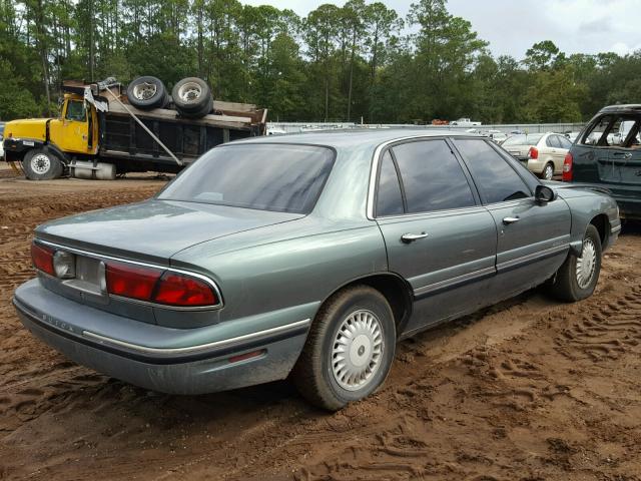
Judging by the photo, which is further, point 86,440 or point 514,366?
point 514,366

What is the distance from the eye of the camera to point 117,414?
3311 mm

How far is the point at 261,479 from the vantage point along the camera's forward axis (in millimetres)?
2674

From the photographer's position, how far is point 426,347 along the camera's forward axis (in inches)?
168

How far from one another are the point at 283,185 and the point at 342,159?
0.37 metres

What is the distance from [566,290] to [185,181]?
339 cm

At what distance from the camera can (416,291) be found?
3547 mm

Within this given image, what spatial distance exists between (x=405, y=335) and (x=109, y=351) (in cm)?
178

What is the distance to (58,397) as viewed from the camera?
3525 millimetres

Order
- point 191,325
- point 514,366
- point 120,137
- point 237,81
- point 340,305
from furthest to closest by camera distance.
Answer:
point 237,81 > point 120,137 > point 514,366 > point 340,305 > point 191,325

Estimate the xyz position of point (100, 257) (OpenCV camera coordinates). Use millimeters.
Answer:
(-1066, 80, 2879)

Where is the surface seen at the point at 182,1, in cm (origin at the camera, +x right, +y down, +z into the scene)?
(-1790, -3105, 7719)

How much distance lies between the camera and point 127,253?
277 cm

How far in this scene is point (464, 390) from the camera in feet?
11.7

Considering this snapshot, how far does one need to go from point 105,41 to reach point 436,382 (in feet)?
254

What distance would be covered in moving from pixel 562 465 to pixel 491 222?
176 cm

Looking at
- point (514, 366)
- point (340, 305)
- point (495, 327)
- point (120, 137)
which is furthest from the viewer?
point (120, 137)

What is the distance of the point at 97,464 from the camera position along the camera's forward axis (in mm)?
2830

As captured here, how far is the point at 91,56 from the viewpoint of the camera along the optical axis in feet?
187

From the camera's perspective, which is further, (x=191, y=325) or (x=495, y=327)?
(x=495, y=327)

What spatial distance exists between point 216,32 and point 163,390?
3200 inches

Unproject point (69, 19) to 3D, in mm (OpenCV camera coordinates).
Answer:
(-23764, -20918, 56250)

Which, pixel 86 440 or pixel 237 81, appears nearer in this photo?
pixel 86 440
